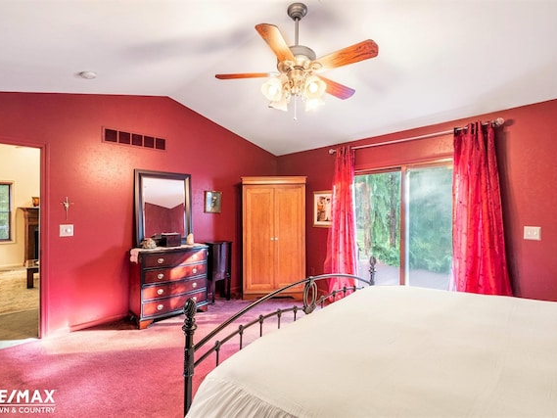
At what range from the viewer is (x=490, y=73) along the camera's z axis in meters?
2.48

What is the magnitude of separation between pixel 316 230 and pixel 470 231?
2.09 m

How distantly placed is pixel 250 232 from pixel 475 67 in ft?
10.3

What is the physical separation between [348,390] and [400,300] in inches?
41.6

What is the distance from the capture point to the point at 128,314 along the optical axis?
3470mm

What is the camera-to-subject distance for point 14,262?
605 centimetres

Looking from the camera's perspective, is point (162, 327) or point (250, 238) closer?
point (162, 327)

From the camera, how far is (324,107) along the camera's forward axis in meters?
3.40

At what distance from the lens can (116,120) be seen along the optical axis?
337 centimetres

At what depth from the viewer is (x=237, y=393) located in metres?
0.92

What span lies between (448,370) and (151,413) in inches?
71.6

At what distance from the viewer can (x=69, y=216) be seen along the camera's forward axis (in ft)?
9.98

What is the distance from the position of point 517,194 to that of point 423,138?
1076 mm

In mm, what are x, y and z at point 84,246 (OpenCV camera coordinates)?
(-2154, 413, 3154)

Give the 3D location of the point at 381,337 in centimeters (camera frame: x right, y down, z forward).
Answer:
(43, 54, 123)

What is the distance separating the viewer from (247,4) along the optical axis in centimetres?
203

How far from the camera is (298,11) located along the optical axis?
2052 mm

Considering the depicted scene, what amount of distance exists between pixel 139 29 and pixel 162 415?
8.71ft

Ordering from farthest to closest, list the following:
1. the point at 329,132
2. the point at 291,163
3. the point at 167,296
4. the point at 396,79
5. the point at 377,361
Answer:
1. the point at 291,163
2. the point at 329,132
3. the point at 167,296
4. the point at 396,79
5. the point at 377,361

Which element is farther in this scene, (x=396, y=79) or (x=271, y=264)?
(x=271, y=264)

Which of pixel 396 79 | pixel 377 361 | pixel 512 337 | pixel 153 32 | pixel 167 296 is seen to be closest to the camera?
pixel 377 361

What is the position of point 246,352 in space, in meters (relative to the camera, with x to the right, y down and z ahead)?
(-0.12, 0.54, 1.09)

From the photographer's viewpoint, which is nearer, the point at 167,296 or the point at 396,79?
the point at 396,79
